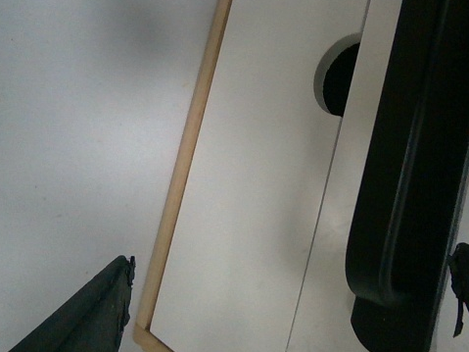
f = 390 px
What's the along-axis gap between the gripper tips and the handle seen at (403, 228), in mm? 18 millimetres.
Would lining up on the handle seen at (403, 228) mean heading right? Yes.
